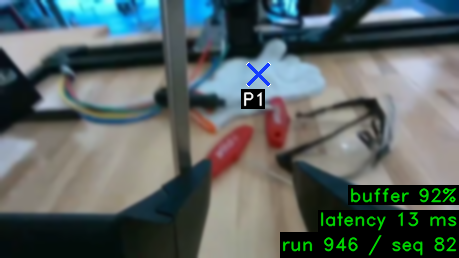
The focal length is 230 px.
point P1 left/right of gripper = right
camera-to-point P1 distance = 316 mm
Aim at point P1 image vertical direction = up
